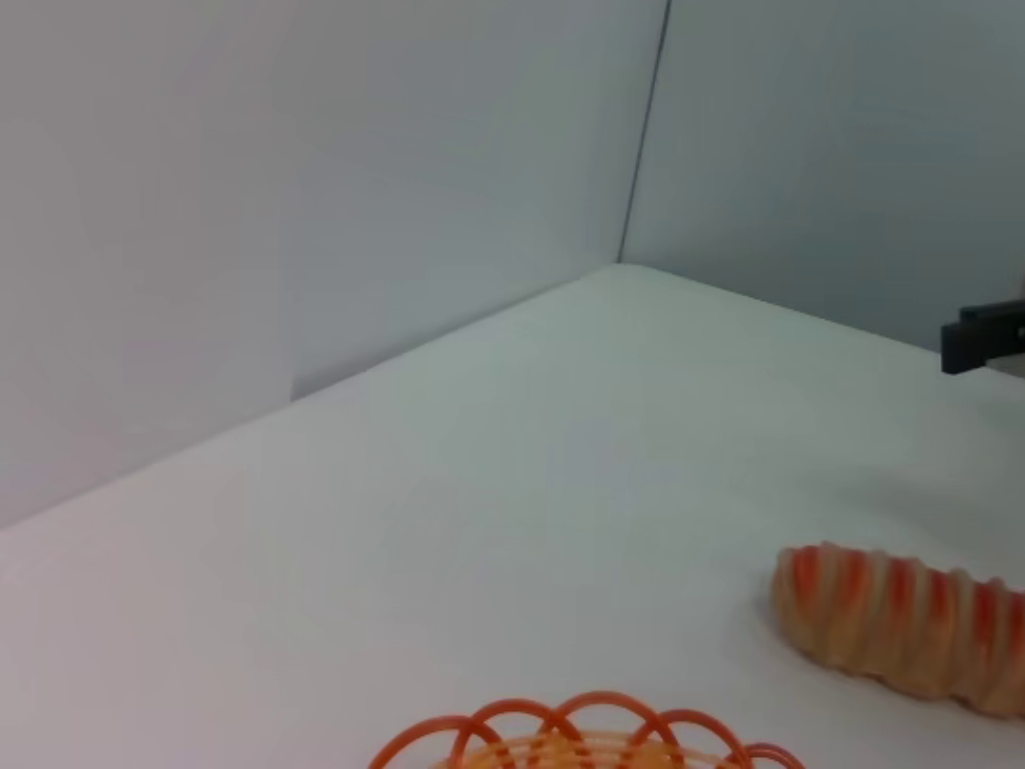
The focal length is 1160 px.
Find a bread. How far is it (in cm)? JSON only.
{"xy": [949, 632], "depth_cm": 43.7}
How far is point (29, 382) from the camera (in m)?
0.449
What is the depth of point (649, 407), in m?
0.664
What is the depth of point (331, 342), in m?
0.613
